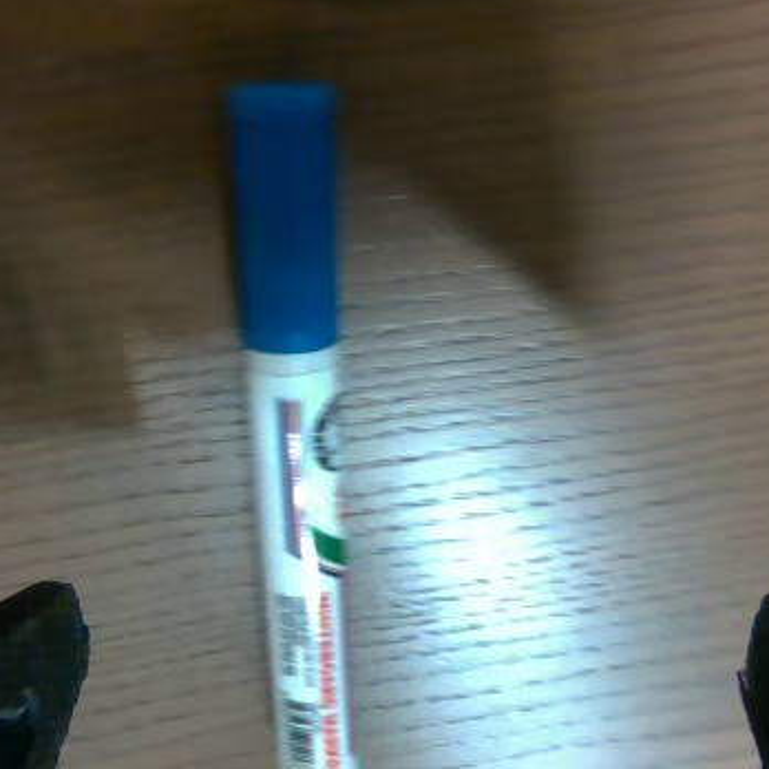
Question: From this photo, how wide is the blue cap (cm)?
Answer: About 1.5 centimeters, judging by the image.

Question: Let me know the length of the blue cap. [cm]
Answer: About 3.9 centimeters, I think.

